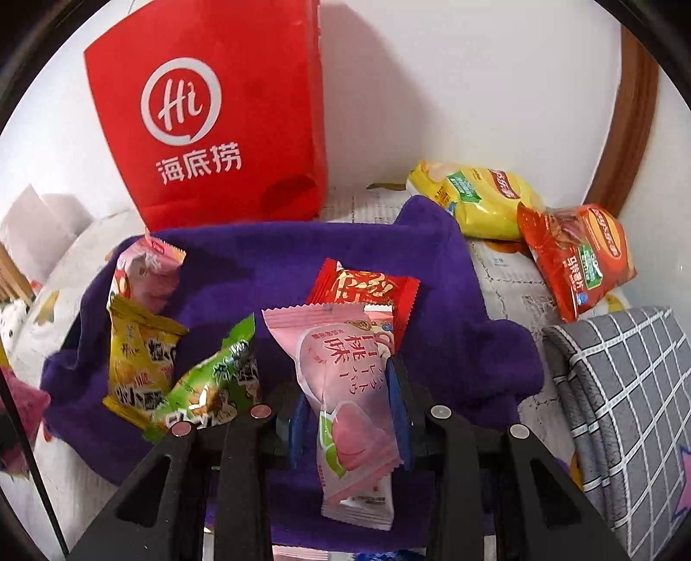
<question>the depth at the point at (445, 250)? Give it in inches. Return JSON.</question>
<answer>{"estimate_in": 7.4}</answer>
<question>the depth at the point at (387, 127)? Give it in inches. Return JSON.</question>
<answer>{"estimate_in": 11.1}</answer>
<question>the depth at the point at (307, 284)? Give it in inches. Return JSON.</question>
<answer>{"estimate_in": 7.9}</answer>
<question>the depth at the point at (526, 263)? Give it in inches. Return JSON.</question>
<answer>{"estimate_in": 9.3}</answer>
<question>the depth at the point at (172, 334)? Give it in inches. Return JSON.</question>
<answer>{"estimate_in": 5.9}</answer>
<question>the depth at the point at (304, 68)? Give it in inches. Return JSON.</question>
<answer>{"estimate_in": 5.6}</answer>
